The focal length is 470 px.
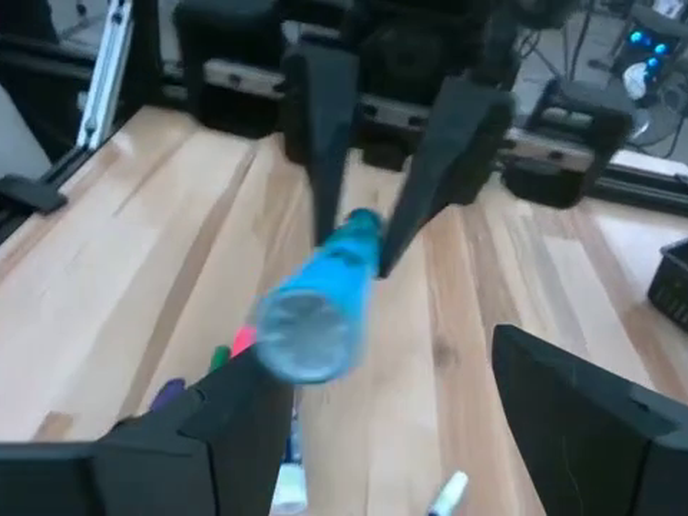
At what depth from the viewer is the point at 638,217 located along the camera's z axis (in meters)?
0.554

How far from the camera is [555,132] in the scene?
0.632 ft

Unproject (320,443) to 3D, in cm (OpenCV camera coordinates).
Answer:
(-1.3, 10.6, 26.6)

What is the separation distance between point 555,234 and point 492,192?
0.085 m

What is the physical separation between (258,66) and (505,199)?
0.392 meters

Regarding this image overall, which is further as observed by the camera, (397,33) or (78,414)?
(78,414)

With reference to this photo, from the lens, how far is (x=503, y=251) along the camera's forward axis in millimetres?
447

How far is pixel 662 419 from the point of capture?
0.062m

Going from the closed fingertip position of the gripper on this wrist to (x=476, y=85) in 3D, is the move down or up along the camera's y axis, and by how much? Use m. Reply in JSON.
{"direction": "up", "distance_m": 0.081}

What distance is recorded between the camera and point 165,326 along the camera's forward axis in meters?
0.308

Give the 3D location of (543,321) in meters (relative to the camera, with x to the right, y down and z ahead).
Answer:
(0.165, 0.053, 0.380)

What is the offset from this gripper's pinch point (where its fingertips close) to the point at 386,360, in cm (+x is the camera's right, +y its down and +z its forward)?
(1.7, 5.2, 21.2)

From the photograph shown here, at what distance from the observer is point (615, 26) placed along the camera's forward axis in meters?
4.061

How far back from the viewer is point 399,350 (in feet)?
1.081

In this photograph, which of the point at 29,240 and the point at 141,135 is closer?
the point at 29,240

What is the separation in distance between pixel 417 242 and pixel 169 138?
28.0 centimetres

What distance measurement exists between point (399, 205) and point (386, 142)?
7.1cm

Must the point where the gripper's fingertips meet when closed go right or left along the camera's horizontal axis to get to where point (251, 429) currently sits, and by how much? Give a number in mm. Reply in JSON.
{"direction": "left", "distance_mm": 27}

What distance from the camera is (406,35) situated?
18.5 centimetres

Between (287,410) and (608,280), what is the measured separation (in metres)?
0.437

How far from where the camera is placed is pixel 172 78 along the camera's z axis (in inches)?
21.68

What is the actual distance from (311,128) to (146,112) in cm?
42.8

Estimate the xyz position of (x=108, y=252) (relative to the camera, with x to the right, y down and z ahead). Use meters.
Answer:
(-0.176, -0.004, 0.349)

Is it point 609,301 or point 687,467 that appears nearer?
point 687,467

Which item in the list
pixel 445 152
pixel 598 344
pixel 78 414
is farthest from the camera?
pixel 598 344

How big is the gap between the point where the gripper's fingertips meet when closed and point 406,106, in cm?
12.1

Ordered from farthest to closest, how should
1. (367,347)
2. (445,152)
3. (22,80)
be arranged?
(22,80)
(367,347)
(445,152)
